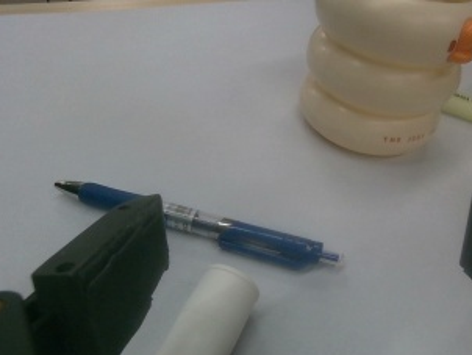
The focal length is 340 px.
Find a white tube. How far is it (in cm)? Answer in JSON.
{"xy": [205, 324], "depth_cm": 11.9}
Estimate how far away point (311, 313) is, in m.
0.15
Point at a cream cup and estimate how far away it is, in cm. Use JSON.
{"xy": [386, 74], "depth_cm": 19.1}
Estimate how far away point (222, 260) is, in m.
0.16
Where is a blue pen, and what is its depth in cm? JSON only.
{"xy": [200, 227], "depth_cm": 16.7}
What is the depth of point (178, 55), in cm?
30.5
